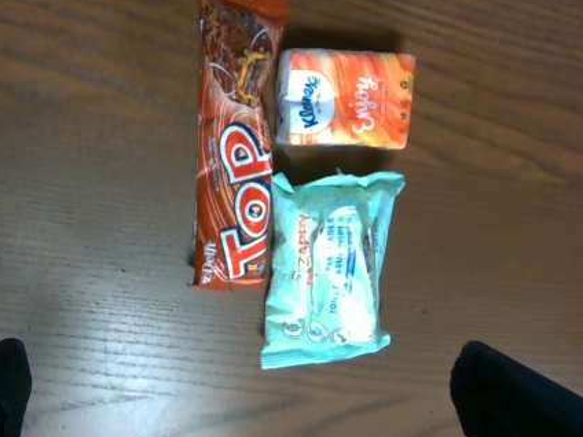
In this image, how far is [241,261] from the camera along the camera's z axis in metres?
0.26

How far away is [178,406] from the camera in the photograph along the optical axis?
30.0 centimetres

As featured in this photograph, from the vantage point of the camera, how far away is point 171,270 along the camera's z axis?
272mm

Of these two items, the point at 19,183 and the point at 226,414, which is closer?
the point at 19,183

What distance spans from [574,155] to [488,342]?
15.2 centimetres

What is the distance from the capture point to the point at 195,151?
0.26 meters

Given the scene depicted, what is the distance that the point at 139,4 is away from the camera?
0.23 m

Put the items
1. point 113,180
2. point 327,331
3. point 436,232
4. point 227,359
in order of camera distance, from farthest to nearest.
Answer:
point 436,232 > point 227,359 > point 327,331 > point 113,180

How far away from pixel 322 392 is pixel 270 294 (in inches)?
4.06

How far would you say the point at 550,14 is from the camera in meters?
0.30

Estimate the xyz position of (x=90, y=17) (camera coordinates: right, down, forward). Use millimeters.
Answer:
(-105, -106, 220)

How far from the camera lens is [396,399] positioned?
0.36m

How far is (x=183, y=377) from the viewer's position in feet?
0.97

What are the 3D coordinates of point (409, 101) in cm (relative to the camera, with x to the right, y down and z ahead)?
(6.5, -6.6, 25.8)

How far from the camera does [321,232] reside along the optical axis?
259mm

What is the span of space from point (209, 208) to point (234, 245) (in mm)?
26

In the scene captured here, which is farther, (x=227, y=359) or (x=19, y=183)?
(x=227, y=359)

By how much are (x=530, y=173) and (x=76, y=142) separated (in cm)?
30.3

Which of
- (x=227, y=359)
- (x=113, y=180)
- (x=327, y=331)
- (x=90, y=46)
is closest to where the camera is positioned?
(x=90, y=46)

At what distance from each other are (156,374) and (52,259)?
4.03 inches

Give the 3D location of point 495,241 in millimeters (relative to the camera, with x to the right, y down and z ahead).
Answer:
(146, 16, 342)

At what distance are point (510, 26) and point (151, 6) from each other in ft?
0.73

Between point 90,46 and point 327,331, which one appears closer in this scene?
point 90,46
